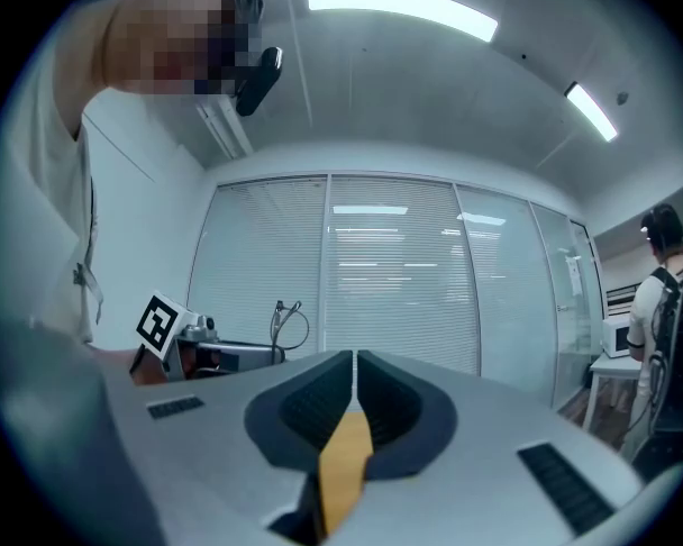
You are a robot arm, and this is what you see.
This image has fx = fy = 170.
How far off is the point at (x=497, y=169) from the point at (x=283, y=282)? Report lengths in mm.
2418 millimetres
How far off is the point at (x=282, y=281) from the point at (x=342, y=153)? Report lengths in mm.
1199 millimetres
How far off is the point at (x=285, y=338) from the point at (x=329, y=223)? Report lengths in mm.
812 millimetres
Which is farther away in this picture, the point at (x=282, y=281) or the point at (x=342, y=153)?
the point at (x=342, y=153)
distance camera the point at (x=285, y=338)
Report lengths in mm.
992 millimetres
From this vantage point, how far off is the point at (x=344, y=157)? Report lengths in mm.
1295 millimetres
How far from the camera would you say the point at (x=283, y=282) is? Report lengths in mm.
1072 millimetres
